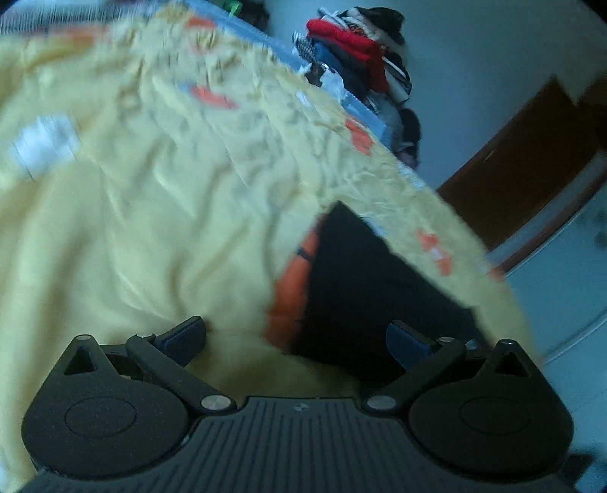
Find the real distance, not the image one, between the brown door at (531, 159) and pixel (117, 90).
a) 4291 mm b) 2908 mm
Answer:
b)
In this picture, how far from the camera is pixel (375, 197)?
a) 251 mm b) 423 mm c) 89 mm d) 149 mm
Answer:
b)
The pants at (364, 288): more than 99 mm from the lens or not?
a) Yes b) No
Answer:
a)
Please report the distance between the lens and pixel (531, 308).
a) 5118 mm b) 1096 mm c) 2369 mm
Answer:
b)
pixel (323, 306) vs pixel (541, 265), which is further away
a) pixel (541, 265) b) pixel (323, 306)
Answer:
a)
